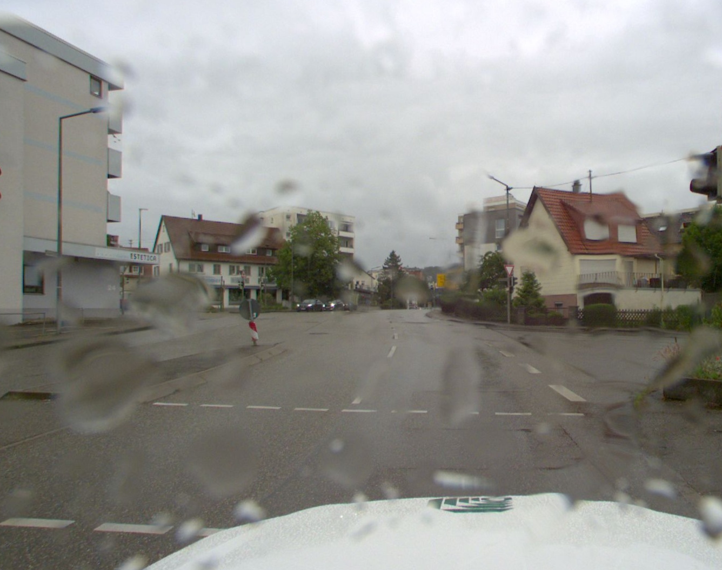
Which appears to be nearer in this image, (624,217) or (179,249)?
(624,217)

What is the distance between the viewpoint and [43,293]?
31.6 metres

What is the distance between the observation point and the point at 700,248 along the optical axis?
34916 millimetres

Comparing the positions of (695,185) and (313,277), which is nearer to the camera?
(695,185)

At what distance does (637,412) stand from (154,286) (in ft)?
269

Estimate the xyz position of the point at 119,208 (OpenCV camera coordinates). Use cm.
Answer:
(-1428, -464, 3602)

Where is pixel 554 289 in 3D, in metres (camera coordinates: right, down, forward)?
(12.86, 0.29, 32.73)

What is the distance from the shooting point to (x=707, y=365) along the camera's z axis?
648 centimetres

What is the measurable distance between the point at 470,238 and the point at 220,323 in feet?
171

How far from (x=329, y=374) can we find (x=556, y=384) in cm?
451

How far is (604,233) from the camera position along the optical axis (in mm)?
31961

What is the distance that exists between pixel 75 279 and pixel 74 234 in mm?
2494

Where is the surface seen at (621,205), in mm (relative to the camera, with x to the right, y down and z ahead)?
(19086, -5767, 35490)

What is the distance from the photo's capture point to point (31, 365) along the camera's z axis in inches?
531

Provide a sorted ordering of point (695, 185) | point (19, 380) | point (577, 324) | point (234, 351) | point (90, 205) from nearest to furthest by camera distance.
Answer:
point (695, 185), point (19, 380), point (234, 351), point (577, 324), point (90, 205)

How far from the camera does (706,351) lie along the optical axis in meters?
6.61

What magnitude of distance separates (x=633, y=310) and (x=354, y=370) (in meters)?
22.7

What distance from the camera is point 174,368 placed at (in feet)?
35.8

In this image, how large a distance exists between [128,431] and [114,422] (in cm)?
61

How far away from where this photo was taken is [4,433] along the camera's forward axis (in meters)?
6.66

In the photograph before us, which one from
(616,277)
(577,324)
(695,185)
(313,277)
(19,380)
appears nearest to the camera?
(695,185)

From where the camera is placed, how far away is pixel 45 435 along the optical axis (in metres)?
6.53

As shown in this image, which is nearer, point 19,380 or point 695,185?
point 695,185
